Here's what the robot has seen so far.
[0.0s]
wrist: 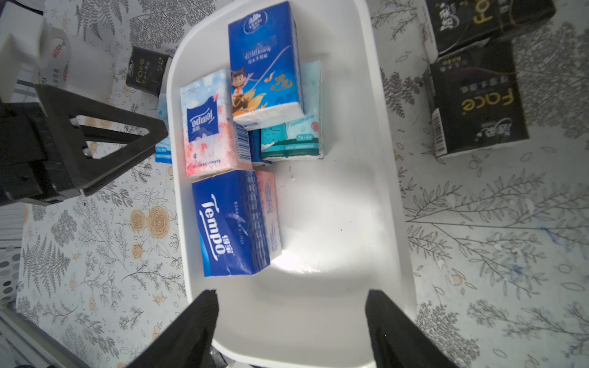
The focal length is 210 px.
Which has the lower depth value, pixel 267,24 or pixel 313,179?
pixel 267,24
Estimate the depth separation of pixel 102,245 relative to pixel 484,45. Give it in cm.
16.9
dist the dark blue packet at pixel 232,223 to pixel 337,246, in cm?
9.5
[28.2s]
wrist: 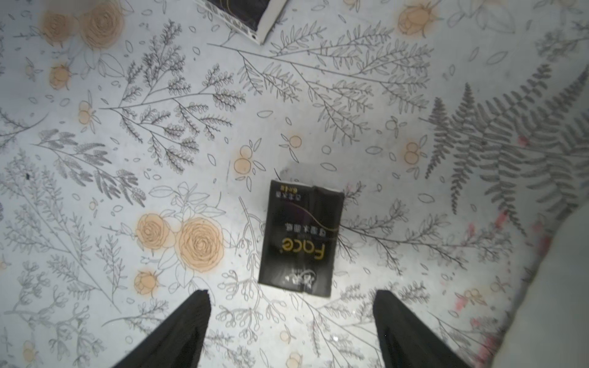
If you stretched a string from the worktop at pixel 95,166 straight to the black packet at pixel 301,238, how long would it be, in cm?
17.4
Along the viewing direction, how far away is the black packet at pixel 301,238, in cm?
12.5
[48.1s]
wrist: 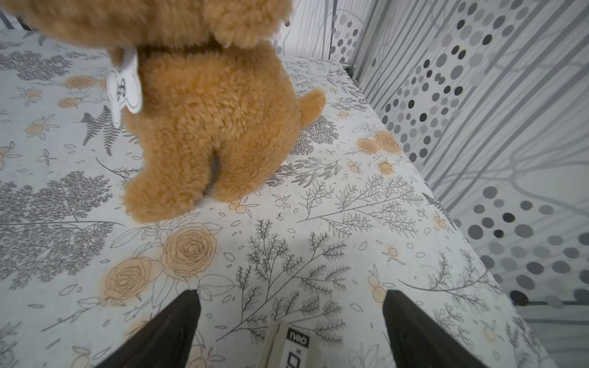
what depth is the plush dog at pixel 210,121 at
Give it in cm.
14.3
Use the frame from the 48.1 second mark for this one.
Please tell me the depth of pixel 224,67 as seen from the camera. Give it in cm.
13.3
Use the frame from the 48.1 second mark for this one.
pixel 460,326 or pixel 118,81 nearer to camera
pixel 118,81
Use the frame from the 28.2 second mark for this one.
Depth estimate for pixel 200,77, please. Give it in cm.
15.2
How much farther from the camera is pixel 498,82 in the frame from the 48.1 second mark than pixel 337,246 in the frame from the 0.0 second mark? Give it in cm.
6.4
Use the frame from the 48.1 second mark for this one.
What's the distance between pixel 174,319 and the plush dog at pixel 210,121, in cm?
11.0
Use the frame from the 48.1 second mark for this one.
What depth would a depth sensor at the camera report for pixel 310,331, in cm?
14.7
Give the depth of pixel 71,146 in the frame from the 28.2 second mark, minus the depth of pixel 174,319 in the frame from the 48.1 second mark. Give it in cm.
9.2
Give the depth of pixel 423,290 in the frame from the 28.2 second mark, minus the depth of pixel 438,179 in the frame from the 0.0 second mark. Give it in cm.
-2.4
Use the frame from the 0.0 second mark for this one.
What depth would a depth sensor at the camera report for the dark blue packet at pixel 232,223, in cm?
15.1
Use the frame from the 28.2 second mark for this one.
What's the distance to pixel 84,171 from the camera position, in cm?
16.7
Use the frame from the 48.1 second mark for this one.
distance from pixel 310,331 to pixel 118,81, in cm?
19.7
